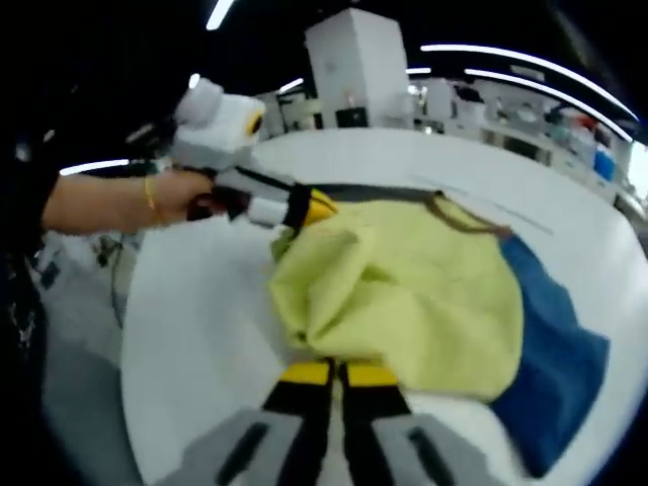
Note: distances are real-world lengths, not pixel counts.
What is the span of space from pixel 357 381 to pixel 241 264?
208mm

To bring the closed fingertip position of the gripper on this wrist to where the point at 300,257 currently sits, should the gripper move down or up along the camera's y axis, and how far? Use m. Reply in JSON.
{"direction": "up", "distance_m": 0.059}

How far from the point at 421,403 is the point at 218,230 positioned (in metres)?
0.387

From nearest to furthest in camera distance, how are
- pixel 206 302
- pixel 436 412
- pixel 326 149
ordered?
pixel 436 412, pixel 206 302, pixel 326 149

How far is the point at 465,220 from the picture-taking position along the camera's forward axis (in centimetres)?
23.3

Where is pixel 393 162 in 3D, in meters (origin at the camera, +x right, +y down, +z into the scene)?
(0.148, -0.245, 0.466)

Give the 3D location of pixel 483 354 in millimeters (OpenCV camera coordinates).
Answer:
(104, 64, 110)

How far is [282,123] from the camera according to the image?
5.218 meters

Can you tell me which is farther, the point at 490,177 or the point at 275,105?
the point at 275,105

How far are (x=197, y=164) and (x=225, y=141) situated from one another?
0.034 meters

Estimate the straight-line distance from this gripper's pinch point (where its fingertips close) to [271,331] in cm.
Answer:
7.4

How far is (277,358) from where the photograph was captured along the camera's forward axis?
147 millimetres

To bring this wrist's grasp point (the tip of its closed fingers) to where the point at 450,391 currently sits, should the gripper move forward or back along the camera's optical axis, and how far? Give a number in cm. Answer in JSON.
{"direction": "back", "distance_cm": 2.4}

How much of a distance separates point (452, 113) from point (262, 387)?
2523mm

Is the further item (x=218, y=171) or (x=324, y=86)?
(x=324, y=86)

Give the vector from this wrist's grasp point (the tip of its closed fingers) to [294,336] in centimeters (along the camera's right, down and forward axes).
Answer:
(-3.7, -0.6, 0.6)

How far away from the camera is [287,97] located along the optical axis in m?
4.714

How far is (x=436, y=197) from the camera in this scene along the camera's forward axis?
28.0cm

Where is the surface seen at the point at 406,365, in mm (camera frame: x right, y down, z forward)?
(46, 64, 115)

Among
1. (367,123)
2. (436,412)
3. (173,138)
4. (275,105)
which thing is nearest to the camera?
(436,412)

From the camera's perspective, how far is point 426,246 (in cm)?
21.0

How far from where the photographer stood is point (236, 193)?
0.530 ft

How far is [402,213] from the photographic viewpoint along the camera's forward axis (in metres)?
0.265

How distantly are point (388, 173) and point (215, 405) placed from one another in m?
0.463

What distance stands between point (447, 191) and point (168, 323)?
1.488ft

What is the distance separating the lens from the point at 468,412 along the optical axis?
90 mm

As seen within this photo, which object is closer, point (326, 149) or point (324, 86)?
point (326, 149)
